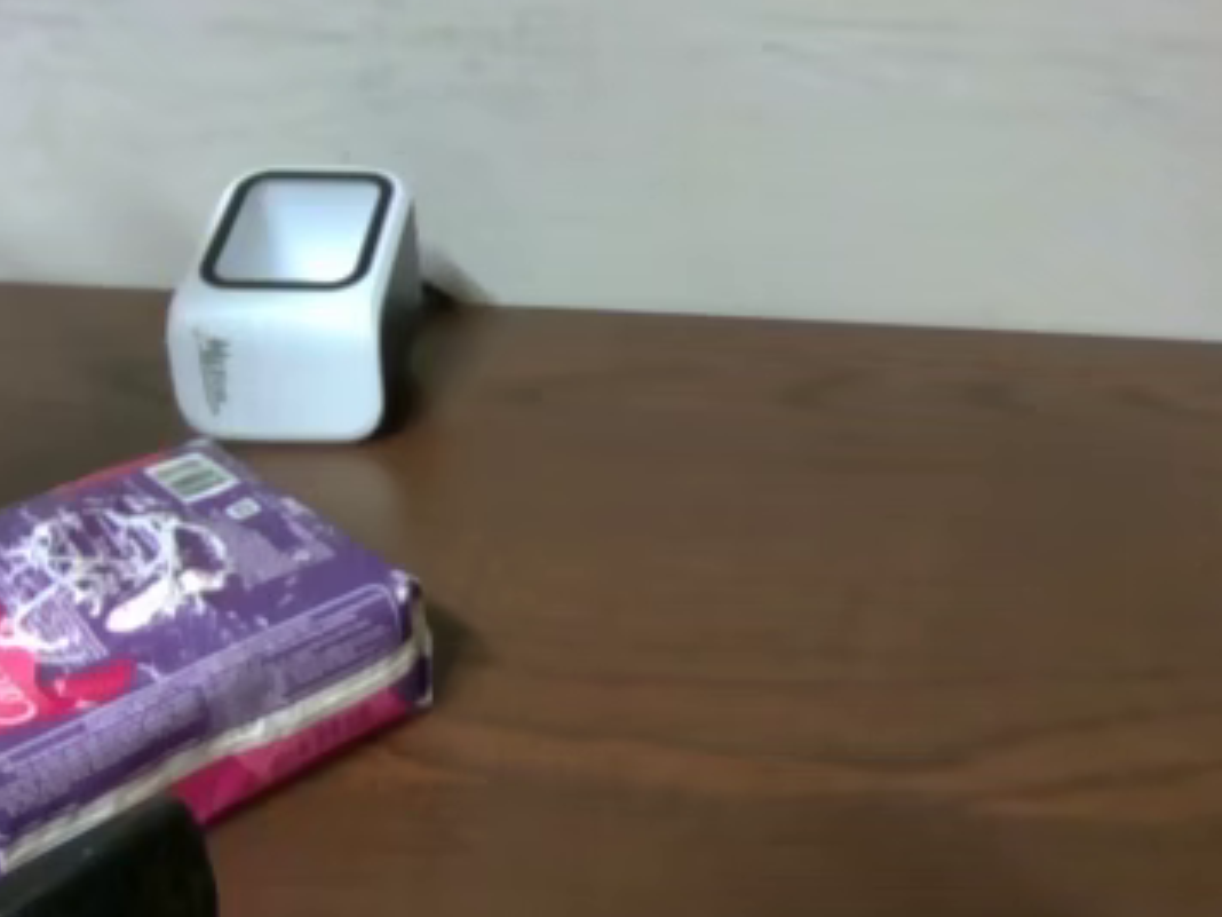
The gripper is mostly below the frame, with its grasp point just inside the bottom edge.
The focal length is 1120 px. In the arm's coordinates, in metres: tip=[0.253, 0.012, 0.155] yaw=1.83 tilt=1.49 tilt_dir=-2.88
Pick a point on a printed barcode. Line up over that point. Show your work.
Printed barcode: pixel (193, 479)
Going straight down, the gripper lands: below the picture
Gap right in the picture: about -0.177 m
Gap up in the picture: about 0.240 m
Picture right, in the arm's axes = (cos(yaw), sin(yaw)) = (cos(1.83), sin(1.83)) = (-0.256, 0.967)
Picture up, in the arm's axes = (-sin(yaw), cos(yaw)) = (-0.967, -0.256)
Move = gap right * picture right + gap up * picture up = -0.177 * (-0.256, 0.967) + 0.240 * (-0.967, -0.256) = (-0.187, -0.233) m
Target = tip + move = (0.253, 0.012) + (-0.187, -0.233) = (0.066, -0.221) m
Distance to move = sqrt((-0.187)^2 + (-0.233)^2) = 0.299 m
Lined up before the move (within 0.02 m)? 0.299 >= 0.02, so no
